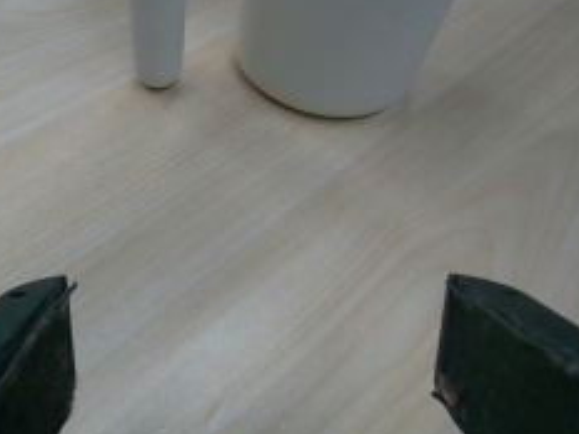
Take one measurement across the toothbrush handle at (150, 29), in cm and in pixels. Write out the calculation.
Physical size ≈ 1.6 cm
Opposite edges: (133, 29), (183, 29)
Size in the image = 183 - 133 = 50 px
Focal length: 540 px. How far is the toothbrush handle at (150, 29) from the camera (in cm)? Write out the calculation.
Depth = focal length * physical size / size in the image = 540 * 1.6 / 50 = 17.3 cm
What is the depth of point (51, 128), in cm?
18.2
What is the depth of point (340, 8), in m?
0.161
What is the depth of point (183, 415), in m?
0.130
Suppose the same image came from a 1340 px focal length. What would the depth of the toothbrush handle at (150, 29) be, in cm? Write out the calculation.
Depth = focal length * physical size / size in the image = 1340 * 1.6 / 50 = 42.9 cm
